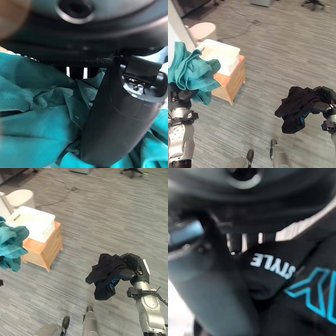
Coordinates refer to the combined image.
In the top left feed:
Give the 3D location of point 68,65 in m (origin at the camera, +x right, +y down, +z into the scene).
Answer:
(-0.011, -0.012, 0.079)

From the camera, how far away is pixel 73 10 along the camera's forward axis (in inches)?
1.76

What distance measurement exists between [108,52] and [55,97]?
0.154 ft

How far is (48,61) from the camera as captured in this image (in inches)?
2.97

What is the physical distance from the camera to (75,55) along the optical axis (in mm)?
65

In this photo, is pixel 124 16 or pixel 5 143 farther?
pixel 5 143

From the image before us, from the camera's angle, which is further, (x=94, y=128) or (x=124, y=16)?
(x=94, y=128)

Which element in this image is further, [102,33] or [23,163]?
[23,163]

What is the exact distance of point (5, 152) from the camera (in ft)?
0.264

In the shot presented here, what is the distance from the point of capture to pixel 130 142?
6.5 centimetres

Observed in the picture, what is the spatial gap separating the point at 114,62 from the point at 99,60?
0.011 metres

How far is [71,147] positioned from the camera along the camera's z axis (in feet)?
0.249

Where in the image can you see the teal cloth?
(22, 118)

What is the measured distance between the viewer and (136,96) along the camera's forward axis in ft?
0.171

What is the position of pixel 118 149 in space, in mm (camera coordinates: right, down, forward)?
(21, 41, 68)

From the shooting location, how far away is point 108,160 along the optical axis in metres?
0.071

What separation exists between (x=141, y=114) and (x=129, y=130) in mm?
13
